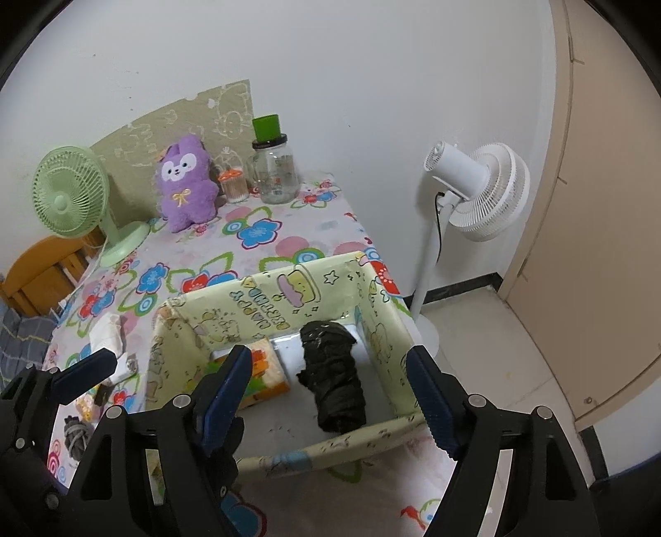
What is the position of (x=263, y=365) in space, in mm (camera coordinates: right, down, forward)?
(-60, 76, 220)

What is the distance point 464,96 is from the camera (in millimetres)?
512

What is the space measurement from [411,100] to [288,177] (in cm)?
40.2

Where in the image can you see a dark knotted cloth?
[76,434]

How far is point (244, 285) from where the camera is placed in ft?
0.69

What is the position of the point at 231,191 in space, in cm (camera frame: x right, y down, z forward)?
(-22.2, -20.9, 52.7)

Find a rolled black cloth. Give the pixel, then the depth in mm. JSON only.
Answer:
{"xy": [335, 375], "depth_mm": 209}

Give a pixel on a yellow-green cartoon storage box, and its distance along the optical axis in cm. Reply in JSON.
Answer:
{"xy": [272, 301], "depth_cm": 23.0}

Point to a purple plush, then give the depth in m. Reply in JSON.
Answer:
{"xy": [186, 183], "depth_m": 0.450}

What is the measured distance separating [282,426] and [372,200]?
2.162 feet

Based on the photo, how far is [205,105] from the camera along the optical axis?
0.43 m

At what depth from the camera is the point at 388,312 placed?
0.582 ft

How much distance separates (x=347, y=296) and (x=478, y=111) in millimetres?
755

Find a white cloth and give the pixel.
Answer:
(107, 334)

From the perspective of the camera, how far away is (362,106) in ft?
1.70

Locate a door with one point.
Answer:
[599,206]

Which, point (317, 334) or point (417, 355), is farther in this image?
point (317, 334)

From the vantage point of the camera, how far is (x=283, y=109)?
1.618 ft

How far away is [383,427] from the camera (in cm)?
12.2

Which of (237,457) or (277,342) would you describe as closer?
(237,457)

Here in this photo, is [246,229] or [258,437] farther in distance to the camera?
[246,229]

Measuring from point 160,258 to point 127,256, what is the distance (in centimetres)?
13.6

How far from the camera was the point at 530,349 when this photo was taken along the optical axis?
91.8 centimetres
